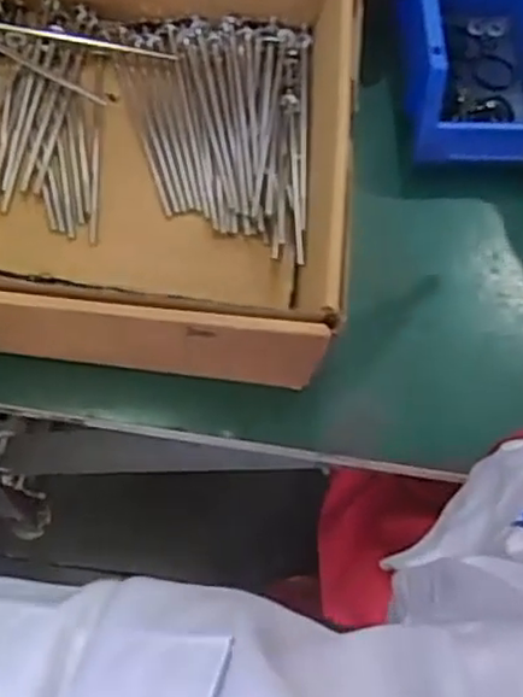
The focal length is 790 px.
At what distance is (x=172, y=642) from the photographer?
0.554 feet

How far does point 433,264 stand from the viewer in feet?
1.75

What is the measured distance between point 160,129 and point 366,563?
33.3 cm

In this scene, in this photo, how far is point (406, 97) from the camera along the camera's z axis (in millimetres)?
543

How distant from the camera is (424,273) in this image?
53.2 centimetres

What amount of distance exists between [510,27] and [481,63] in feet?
0.11

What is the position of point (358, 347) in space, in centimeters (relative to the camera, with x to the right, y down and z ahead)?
(5.8, -0.1, 50.0)

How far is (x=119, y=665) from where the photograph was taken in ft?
0.56

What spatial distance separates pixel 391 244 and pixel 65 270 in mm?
221

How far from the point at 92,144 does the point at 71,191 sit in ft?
0.13

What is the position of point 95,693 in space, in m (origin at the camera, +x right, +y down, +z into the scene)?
(-0.036, 0.074, 0.168)

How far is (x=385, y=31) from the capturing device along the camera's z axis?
553mm

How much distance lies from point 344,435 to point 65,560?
752mm

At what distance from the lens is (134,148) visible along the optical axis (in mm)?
481

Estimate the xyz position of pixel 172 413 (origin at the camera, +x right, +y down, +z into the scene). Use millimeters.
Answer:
(-55, 38, 469)

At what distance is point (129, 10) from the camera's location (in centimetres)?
52.4

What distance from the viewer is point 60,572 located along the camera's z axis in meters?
1.10
